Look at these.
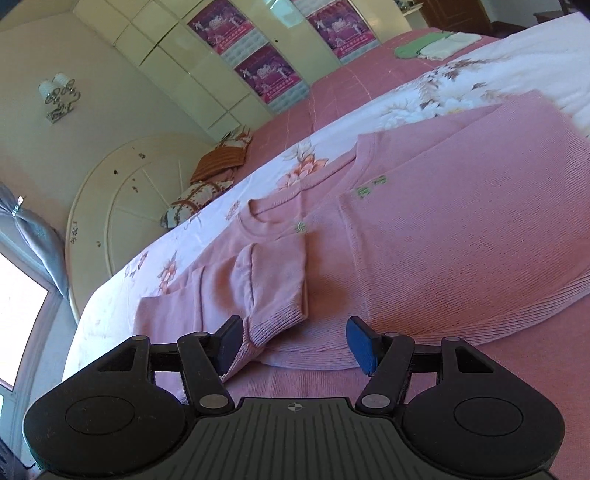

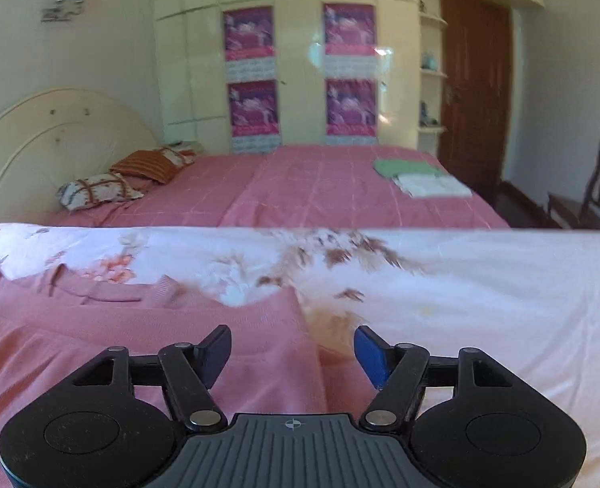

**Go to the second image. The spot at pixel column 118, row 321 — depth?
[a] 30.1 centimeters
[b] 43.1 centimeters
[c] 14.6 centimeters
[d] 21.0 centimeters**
[d] 21.0 centimeters

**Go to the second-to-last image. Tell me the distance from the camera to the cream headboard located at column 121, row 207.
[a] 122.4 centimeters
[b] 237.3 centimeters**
[a] 122.4 centimeters

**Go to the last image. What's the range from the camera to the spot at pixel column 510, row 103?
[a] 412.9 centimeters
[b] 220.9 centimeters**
[b] 220.9 centimeters

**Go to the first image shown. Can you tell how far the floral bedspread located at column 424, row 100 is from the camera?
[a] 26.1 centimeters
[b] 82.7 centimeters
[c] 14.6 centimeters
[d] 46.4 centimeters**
[a] 26.1 centimeters

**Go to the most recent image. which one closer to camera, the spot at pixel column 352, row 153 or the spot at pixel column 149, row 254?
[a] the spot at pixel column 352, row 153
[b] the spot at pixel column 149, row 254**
[b] the spot at pixel column 149, row 254

